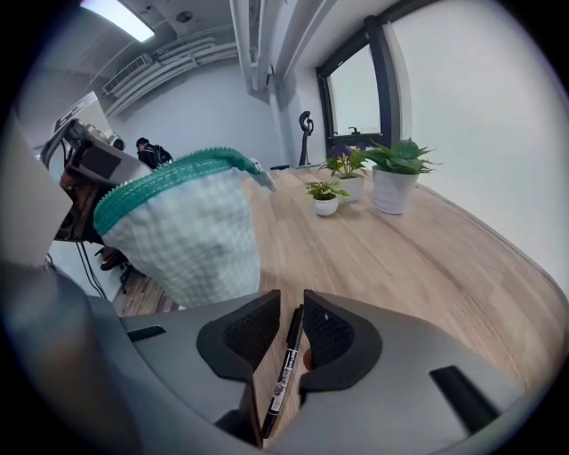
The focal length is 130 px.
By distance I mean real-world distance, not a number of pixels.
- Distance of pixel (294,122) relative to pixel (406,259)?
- The distance is about 2.059 m.
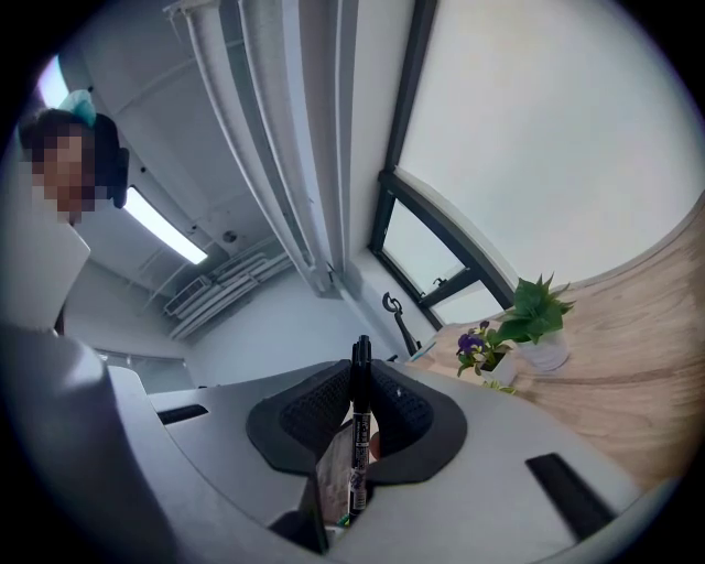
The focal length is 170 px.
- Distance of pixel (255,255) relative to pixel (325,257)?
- The distance is about 1.361 m.
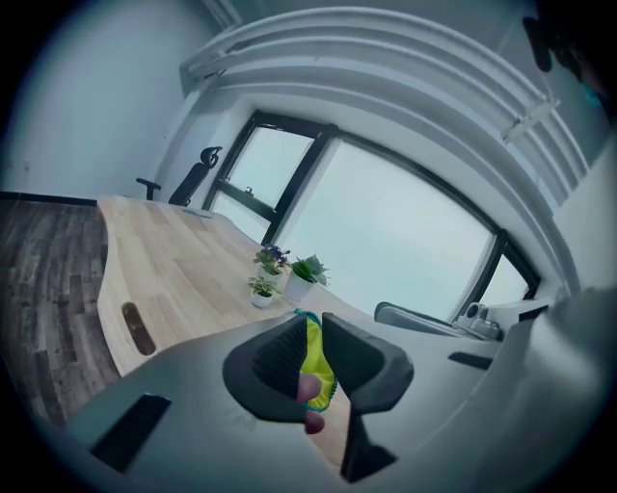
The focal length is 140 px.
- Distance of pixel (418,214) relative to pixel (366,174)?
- The distance is about 0.492 m.
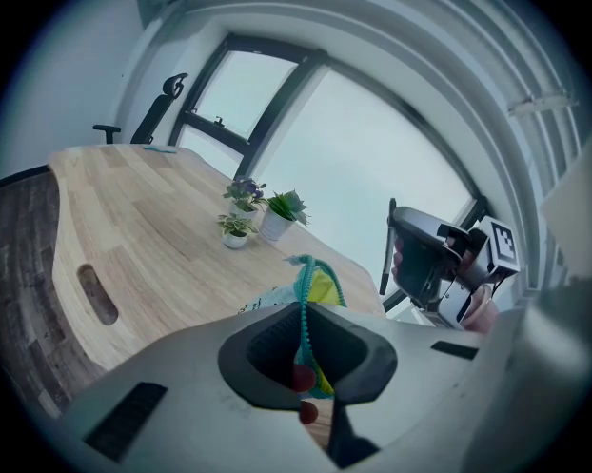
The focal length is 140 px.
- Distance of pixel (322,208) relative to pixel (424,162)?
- The distance is about 0.844 m.
